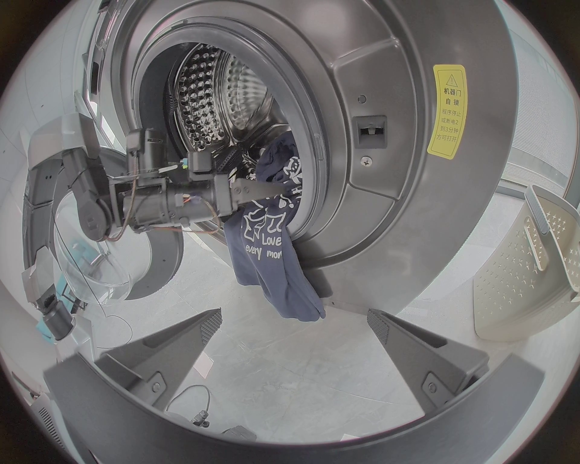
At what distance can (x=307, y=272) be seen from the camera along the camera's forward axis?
284mm

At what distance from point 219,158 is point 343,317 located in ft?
1.970

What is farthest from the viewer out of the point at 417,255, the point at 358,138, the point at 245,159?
the point at 245,159

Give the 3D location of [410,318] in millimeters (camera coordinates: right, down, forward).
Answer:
(336, 248, 339)

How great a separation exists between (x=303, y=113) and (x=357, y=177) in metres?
0.061

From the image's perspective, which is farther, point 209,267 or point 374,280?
point 209,267

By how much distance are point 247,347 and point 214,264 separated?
0.439m

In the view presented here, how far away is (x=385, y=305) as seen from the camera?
0.268m

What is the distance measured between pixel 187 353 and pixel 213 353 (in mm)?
575

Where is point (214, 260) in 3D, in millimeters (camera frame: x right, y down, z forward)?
(-391, 154, 747)

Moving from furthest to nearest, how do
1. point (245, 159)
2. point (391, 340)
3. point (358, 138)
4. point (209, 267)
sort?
point (209, 267) → point (245, 159) → point (358, 138) → point (391, 340)

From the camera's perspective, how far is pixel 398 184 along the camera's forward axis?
9.7 centimetres

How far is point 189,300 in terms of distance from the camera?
2.044ft

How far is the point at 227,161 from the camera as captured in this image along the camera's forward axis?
0.424m

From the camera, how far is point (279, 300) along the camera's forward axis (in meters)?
0.279

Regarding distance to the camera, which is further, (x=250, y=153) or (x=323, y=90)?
(x=250, y=153)

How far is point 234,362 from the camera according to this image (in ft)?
1.307

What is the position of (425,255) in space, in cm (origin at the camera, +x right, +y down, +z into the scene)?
(13.6, 2.5, 12.8)

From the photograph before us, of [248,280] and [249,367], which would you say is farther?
[249,367]

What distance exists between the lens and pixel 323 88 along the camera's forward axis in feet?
0.245

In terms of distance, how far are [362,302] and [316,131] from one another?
0.334 metres

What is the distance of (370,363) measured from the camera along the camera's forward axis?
11.96 inches

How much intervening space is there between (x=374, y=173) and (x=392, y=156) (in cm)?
1.9
